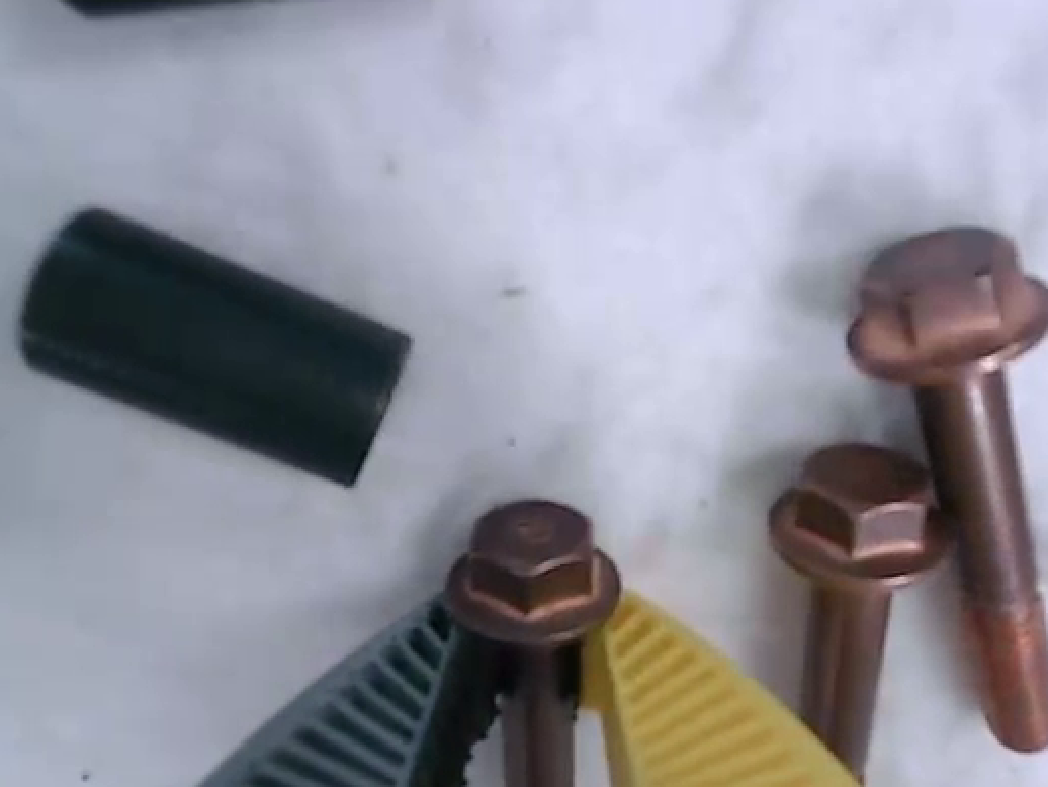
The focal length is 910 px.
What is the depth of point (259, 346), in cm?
10.6
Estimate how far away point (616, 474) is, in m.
0.126
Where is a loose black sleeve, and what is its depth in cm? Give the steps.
Pixel: (213, 348)
Opposite edges: (33, 275), (383, 414)
Apparent size = √((383 - 33)² + (414 - 275)²) = 377 px
Real size ≈ 4.2 cm
Distance from the camera = focal length · real size / apparent size = 910 · 4.2 / 377 = 10.1 cm
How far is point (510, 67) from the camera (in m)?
0.104
